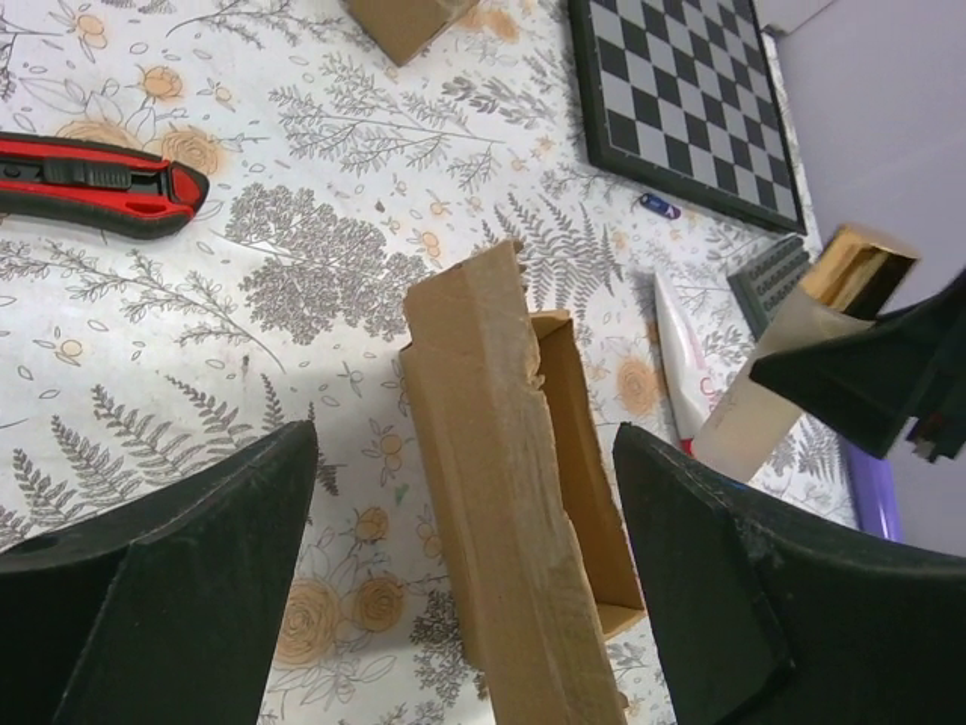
1. Range to the gold cap? Answer in cm. No need to be exact.
29
2. how wide the gold cap is? Answer in cm. No need to be exact.
4
3. Could you tell me how far apart the box seen at <529, 520> and the gold cap seen at <864, 263> really are? Answer in cm. No need to be exact.
23
4. Where along the depth axis is the box seen at <529, 520>, counting from the camera? Answer in cm. No need to be exact.
18
